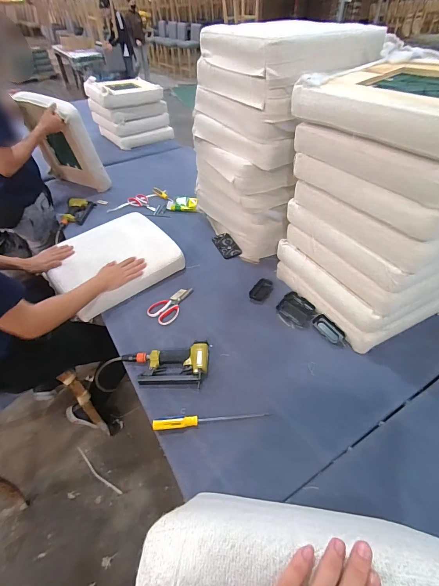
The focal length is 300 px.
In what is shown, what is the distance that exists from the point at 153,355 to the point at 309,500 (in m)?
0.554

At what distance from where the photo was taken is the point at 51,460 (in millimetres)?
1569

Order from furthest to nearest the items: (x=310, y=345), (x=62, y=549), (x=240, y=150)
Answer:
(x=62, y=549) → (x=240, y=150) → (x=310, y=345)

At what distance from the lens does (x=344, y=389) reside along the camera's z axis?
2.901ft

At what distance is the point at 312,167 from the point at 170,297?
2.137ft

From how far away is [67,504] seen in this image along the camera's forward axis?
4.636 feet

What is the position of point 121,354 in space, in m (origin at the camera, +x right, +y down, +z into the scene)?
(-0.319, 0.201, 0.991)

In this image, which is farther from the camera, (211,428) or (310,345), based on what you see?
(310,345)

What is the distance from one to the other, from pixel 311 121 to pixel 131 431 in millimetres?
1602

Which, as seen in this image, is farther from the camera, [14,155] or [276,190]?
[14,155]

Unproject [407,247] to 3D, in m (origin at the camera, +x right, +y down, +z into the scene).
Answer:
(0.442, -0.107, 0.713)

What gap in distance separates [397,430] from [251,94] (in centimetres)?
104.5

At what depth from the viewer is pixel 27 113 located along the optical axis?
1.765 metres

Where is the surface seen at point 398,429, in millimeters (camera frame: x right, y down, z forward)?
(467, 356, 793)

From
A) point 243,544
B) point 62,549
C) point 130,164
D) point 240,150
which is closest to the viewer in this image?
point 243,544

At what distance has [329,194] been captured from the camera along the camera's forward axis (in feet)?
2.807

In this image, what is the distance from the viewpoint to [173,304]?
1.126 meters

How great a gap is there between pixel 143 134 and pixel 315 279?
6.947 ft

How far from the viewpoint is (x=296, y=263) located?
109.0 centimetres

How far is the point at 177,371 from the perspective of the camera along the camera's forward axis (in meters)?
0.911

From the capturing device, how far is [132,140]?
2.439 metres

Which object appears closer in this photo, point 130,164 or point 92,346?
point 92,346

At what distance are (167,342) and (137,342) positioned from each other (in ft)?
0.329
